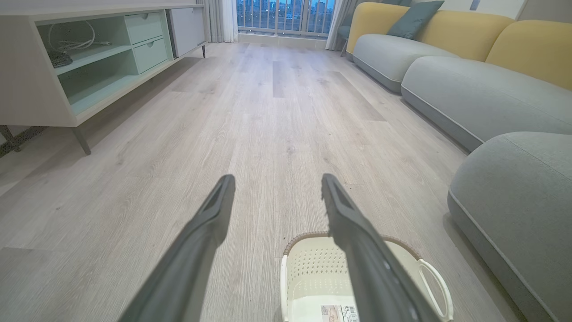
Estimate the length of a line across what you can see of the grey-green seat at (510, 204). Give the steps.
True span ≈ 41.7 cm
Edge pixels: (510, 133), (510, 295)
Span in the image = 295 - 133 = 162 px
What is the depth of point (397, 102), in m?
1.75
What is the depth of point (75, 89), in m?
1.00
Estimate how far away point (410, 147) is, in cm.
115.7
